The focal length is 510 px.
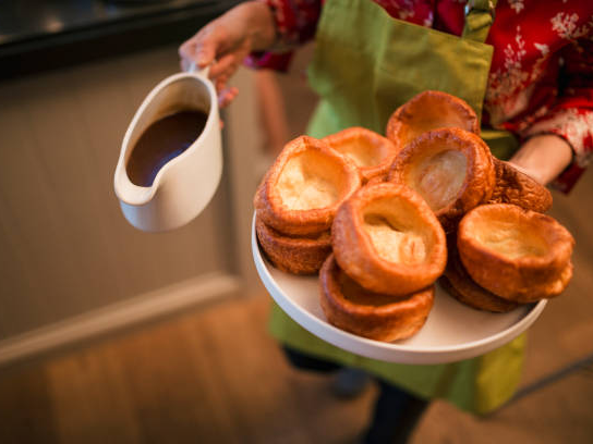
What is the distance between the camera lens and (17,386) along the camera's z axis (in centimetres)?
162

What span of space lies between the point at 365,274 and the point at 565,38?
1.53 ft

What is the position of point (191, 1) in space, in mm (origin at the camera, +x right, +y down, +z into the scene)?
(-224, -471, 1080)

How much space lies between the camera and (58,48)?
1.01 metres

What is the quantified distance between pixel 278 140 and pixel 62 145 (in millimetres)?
963

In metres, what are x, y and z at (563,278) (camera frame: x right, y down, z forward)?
(0.28, 0.06, 0.55)

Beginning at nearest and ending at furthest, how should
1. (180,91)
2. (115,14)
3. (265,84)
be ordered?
1. (180,91)
2. (115,14)
3. (265,84)

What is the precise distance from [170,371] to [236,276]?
0.38 meters

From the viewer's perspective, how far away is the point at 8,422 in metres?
1.54

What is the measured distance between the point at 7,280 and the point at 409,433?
1.20 m

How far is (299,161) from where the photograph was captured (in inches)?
24.0

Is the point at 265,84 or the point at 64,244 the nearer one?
the point at 64,244

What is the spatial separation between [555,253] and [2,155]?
3.79 ft

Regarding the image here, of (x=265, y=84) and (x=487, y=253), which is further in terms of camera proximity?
(x=265, y=84)

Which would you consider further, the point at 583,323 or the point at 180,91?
the point at 583,323

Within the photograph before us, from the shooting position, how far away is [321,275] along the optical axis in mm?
552

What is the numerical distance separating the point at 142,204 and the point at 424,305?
1.08 ft

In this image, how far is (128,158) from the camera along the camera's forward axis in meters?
0.64

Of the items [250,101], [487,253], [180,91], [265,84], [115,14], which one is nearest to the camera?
[487,253]

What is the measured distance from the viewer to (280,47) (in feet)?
3.04

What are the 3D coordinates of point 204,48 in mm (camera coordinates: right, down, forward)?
(-134, -253, 738)

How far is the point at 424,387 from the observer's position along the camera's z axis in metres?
1.13

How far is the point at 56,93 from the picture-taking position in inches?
44.2
